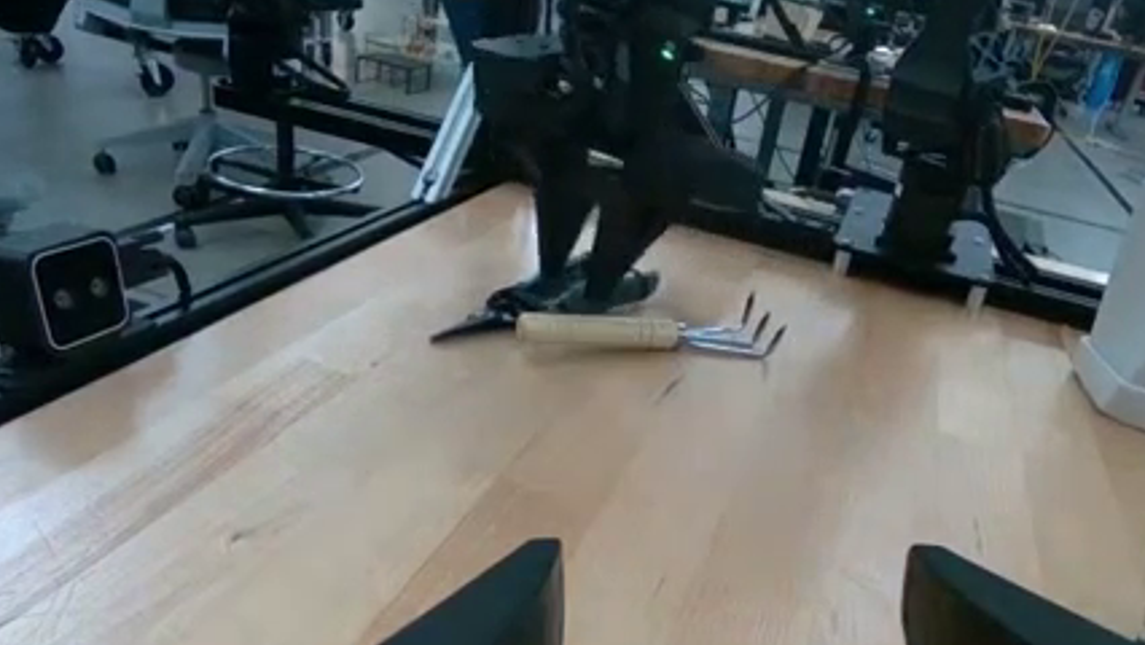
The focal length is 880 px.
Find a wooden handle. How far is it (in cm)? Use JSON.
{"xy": [544, 329], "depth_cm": 47.1}
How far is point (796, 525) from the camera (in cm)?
38.1
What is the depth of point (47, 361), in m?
0.37
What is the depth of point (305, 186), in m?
2.72
